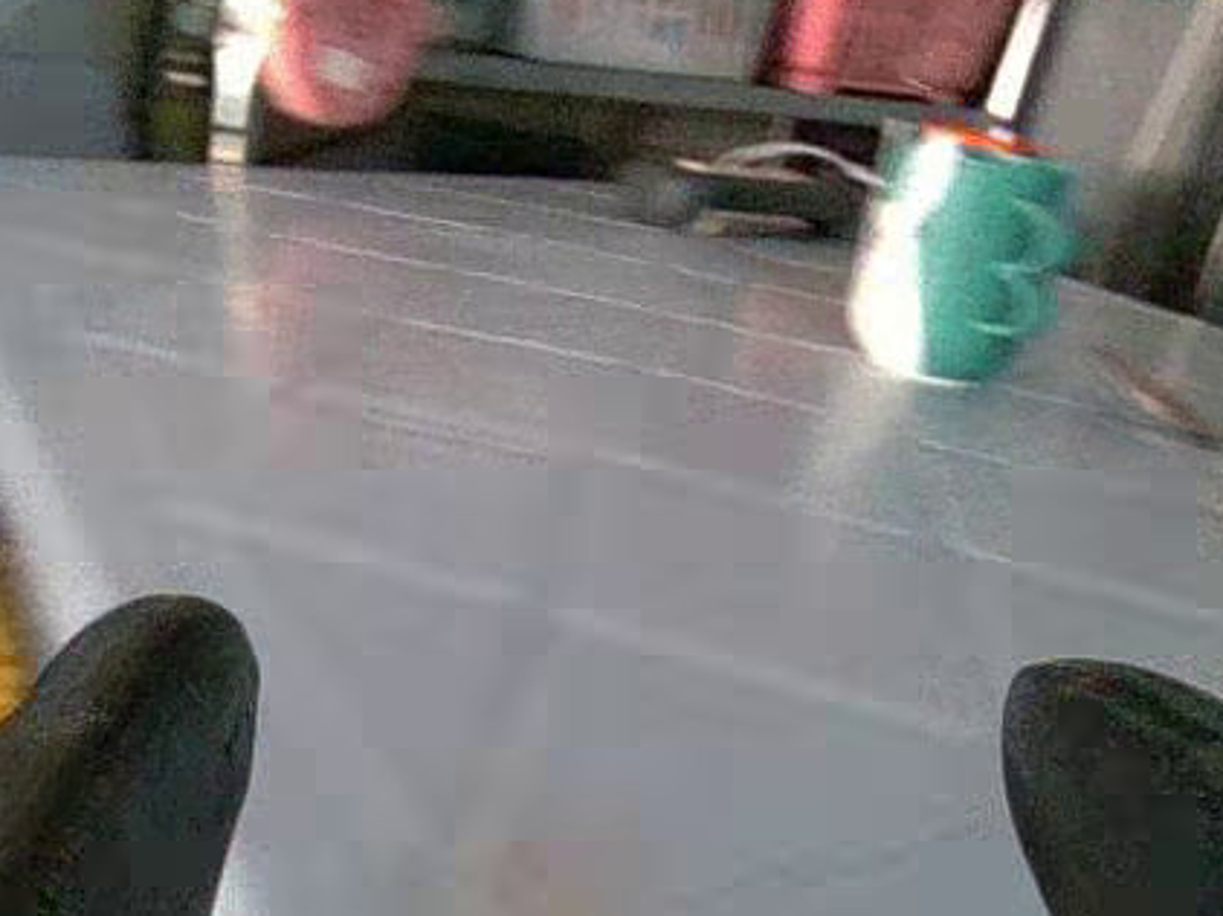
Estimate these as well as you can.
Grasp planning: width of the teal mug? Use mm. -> around 83 mm
